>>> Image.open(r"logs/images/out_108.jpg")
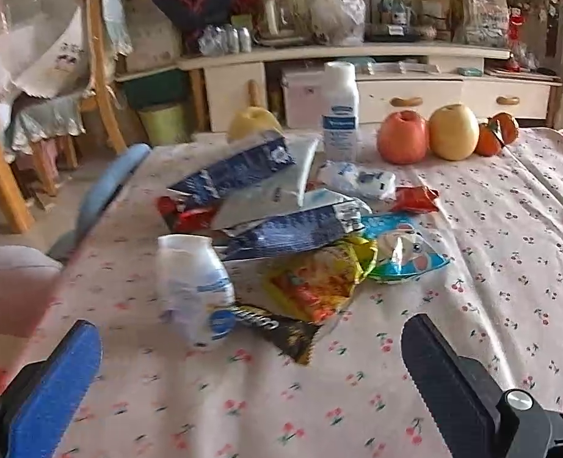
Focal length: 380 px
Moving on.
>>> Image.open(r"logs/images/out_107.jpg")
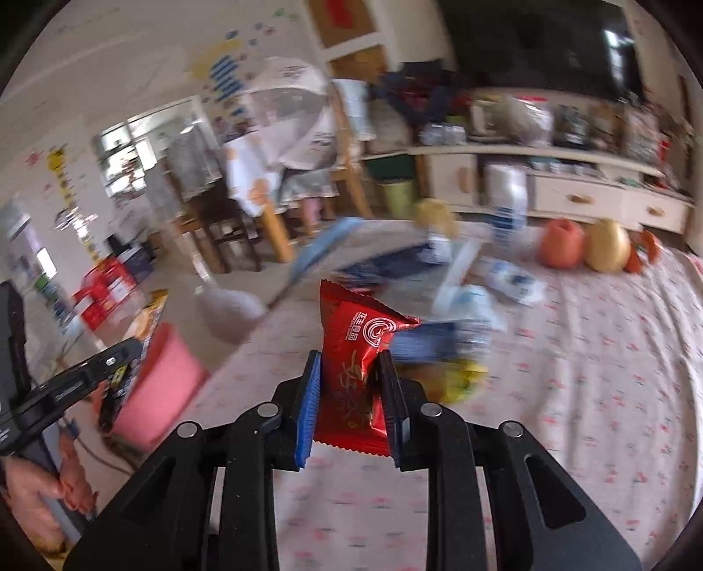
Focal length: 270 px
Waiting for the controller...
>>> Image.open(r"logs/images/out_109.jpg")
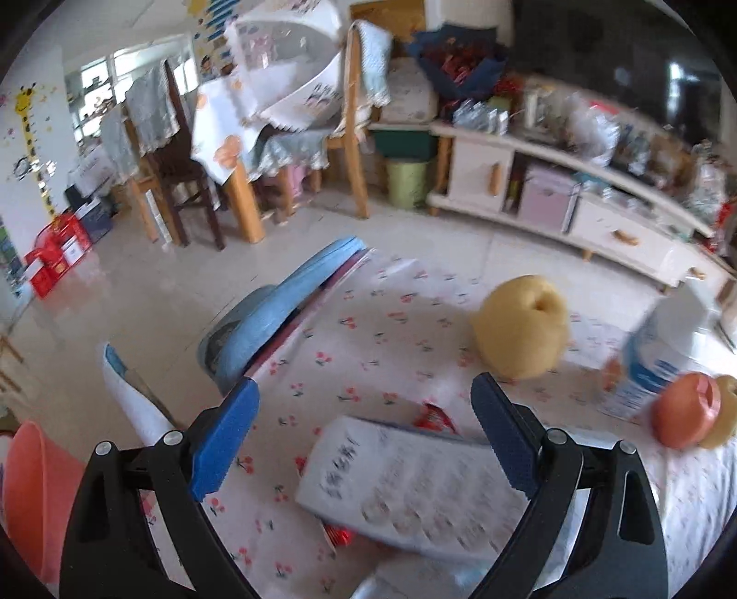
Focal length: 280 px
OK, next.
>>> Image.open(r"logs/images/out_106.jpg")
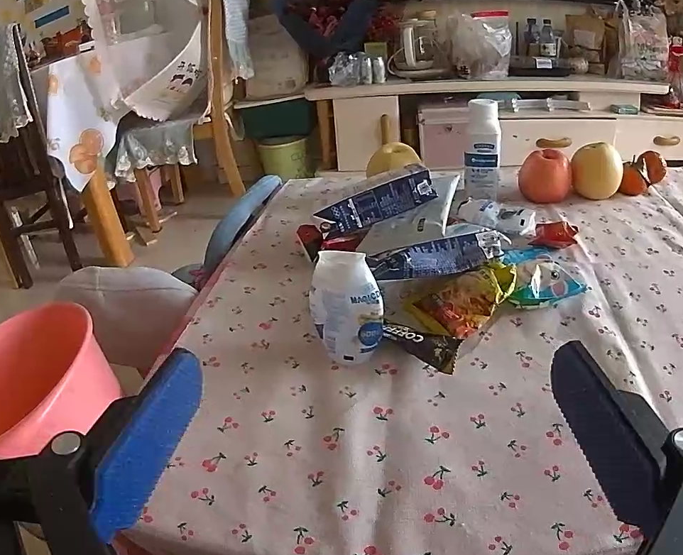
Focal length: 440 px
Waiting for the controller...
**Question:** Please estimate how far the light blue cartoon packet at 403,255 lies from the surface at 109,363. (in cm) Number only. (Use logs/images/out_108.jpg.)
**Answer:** 26.1

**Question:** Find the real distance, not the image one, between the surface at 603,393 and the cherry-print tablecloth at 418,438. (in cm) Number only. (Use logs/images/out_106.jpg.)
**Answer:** 21.6

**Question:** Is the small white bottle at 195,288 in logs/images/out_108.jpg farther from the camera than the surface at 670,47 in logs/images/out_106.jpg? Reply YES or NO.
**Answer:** NO

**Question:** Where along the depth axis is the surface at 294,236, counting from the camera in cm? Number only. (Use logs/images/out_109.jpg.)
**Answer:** 124.8

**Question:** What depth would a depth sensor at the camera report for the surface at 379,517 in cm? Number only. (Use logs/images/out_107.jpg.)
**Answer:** 15.5

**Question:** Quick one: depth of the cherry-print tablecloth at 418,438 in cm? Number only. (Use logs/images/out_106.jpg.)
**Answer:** 28.1

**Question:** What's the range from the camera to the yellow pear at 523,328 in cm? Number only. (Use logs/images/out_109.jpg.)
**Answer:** 17.6

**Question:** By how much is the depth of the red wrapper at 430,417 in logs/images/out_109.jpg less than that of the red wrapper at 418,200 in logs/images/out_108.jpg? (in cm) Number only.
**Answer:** 17.5

